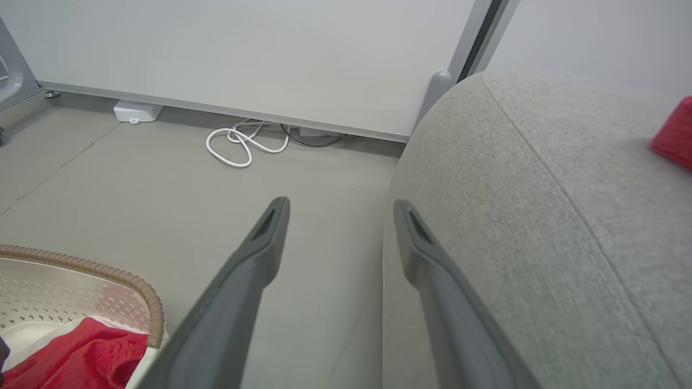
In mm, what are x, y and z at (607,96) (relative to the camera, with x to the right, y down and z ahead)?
(202, -75, 189)

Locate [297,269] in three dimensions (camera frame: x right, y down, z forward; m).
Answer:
(-0.076, 0.126, 0.441)

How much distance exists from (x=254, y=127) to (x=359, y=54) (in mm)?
339

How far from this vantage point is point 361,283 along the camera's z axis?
439mm

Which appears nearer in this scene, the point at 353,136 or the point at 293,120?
the point at 293,120

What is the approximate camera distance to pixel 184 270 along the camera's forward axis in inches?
16.17

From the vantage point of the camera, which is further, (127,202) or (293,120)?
(293,120)

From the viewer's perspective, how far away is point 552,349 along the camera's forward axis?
0.097 m

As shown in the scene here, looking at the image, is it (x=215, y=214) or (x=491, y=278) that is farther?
(x=215, y=214)

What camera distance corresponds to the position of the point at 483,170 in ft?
0.576

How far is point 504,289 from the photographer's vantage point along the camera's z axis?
4.90 inches

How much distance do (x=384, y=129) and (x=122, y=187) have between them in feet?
1.839

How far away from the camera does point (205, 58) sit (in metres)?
0.537

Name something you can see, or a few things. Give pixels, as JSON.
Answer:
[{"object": "white cable", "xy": [238, 145]}]

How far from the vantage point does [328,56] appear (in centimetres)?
52.0

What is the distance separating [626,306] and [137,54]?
77.5 cm

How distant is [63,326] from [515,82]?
574 mm

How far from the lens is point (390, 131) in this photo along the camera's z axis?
2.072ft
